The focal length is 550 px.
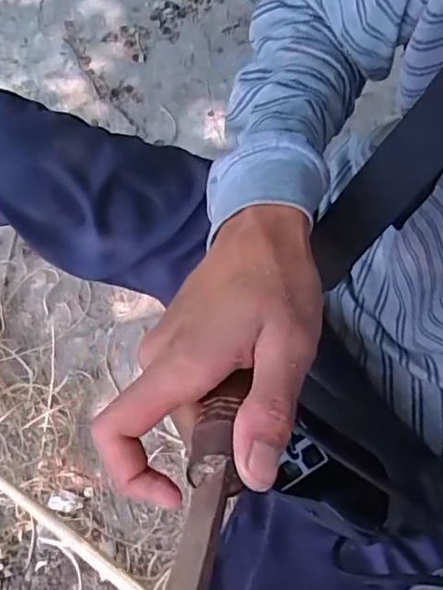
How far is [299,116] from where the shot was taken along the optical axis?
349 mm

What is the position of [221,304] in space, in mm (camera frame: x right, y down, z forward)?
(-2, 5, 250)

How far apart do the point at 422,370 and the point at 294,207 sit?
0.242 meters

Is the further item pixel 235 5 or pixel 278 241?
pixel 235 5

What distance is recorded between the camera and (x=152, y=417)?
9.25 inches

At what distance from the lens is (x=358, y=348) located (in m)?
0.513

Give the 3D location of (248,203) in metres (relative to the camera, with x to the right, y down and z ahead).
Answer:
(0.012, -0.048, 0.294)

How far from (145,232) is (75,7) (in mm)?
795

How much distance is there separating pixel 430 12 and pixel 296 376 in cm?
21.5

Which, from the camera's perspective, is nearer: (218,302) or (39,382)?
(218,302)

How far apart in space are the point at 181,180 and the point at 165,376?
0.333m

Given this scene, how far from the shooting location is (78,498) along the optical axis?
2.849ft

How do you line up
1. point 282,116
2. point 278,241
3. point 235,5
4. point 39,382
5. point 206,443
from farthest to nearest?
point 235,5 → point 39,382 → point 282,116 → point 278,241 → point 206,443

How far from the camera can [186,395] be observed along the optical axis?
23.8 cm

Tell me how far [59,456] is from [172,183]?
0.548 m

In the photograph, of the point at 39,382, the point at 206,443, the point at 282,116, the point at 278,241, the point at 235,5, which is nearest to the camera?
the point at 206,443

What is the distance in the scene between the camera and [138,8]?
111.3 centimetres

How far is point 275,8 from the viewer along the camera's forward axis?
1.365 ft

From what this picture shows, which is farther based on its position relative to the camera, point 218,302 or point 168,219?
point 168,219

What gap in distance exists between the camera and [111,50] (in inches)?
42.44

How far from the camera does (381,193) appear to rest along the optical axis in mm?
328

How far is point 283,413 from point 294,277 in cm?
7.0

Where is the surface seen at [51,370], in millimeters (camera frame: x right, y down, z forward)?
(-295, 130, 912)
